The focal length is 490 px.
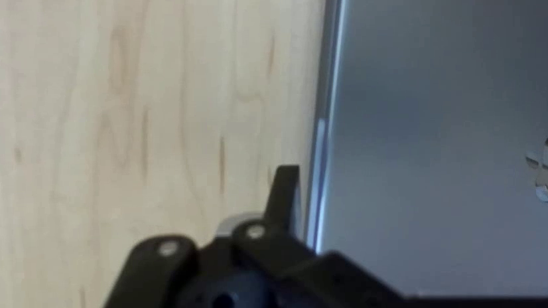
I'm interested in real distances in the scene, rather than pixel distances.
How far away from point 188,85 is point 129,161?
0.030m

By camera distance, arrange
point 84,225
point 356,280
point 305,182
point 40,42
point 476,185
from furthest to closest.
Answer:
point 476,185
point 305,182
point 84,225
point 40,42
point 356,280

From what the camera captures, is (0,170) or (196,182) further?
(196,182)

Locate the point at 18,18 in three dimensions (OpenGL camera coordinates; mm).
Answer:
(-65, 35, -134)

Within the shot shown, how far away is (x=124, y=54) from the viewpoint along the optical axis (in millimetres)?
146

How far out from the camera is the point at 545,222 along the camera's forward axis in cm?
23.2

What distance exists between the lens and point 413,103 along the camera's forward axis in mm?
183

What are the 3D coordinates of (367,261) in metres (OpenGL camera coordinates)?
(0.039, -0.045, -0.204)

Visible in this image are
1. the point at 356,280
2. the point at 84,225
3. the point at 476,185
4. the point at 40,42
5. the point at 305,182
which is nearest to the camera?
the point at 356,280

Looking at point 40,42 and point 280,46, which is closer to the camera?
point 40,42

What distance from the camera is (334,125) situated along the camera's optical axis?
0.174 meters

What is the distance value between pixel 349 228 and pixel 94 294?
93 mm

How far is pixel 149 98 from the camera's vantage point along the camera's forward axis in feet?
0.501

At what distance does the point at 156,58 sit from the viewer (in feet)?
0.490

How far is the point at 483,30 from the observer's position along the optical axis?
7.16 inches

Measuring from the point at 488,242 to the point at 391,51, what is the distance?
0.112m

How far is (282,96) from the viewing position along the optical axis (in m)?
0.168

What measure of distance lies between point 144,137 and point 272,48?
0.161 ft

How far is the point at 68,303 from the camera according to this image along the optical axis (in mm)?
167

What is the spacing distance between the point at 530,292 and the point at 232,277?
200 millimetres

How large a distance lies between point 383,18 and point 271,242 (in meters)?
0.094

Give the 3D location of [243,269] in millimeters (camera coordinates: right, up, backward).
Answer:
(-6, -26, -114)

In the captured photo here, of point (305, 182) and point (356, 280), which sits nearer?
point (356, 280)
